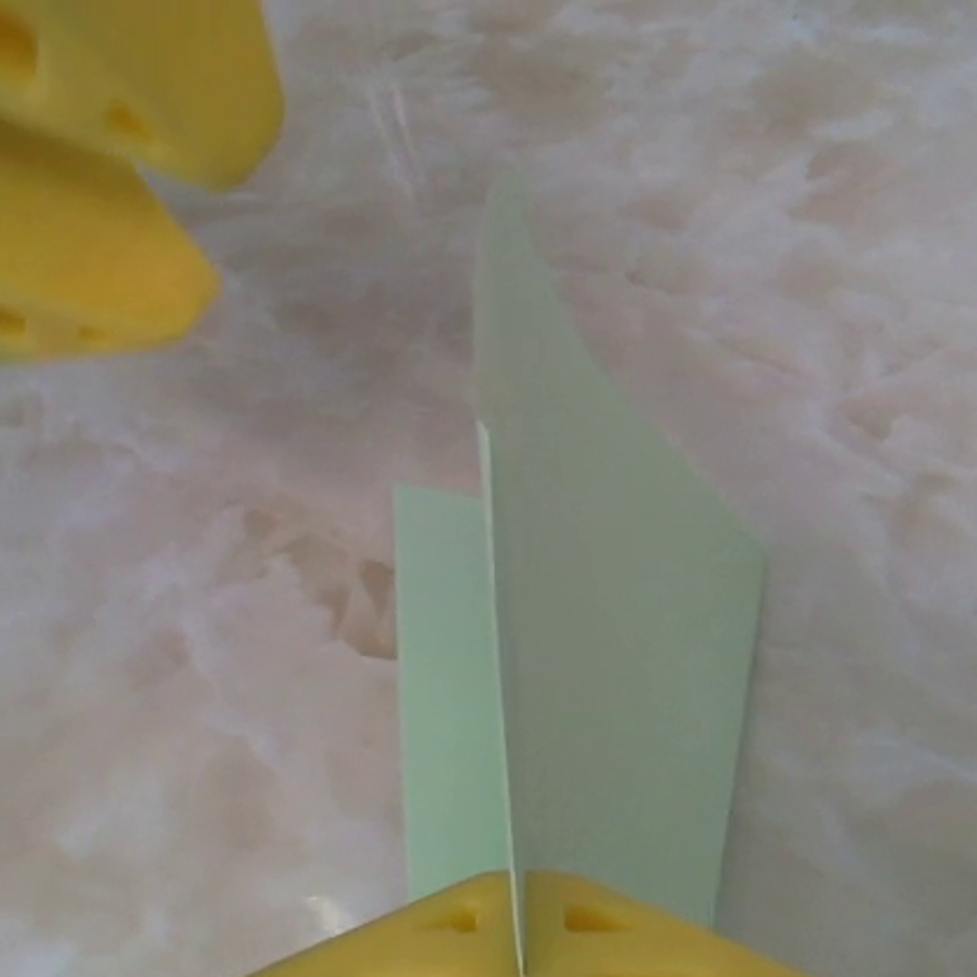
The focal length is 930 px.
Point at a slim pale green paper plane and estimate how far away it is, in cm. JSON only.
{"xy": [645, 622], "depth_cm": 18.3}
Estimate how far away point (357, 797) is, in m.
0.175
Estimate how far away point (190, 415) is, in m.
0.246
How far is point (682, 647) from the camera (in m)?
0.180
